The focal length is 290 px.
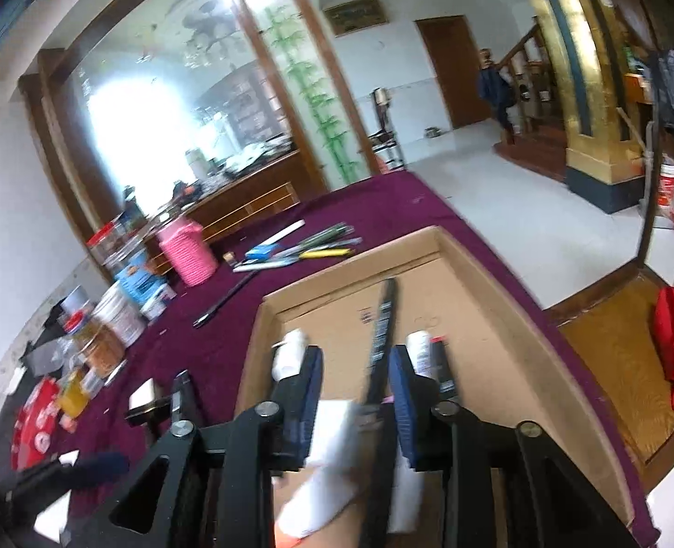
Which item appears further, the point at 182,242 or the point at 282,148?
the point at 282,148

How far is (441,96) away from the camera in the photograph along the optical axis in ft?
12.317

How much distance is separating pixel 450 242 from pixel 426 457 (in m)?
0.208

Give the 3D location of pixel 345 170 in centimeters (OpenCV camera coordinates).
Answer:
(3.7, -50.1, 131.9)

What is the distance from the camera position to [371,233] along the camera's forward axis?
16.49 inches

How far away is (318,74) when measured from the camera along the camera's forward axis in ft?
3.475

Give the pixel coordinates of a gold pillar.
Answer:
[587,108]

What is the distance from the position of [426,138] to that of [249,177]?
3892 millimetres

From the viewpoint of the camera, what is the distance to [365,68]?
11.583 ft

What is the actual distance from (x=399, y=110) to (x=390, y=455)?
4.707 metres

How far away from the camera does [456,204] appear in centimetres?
197.2

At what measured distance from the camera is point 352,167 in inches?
51.75

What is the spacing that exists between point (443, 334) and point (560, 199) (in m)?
2.040

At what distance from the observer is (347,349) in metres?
0.243

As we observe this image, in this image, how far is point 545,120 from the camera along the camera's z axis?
6.892 ft

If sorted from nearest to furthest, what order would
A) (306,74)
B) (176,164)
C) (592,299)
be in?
(592,299) → (306,74) → (176,164)

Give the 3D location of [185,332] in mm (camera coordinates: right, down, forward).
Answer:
(-245, 93, 408)

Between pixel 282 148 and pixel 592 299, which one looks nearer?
pixel 592 299
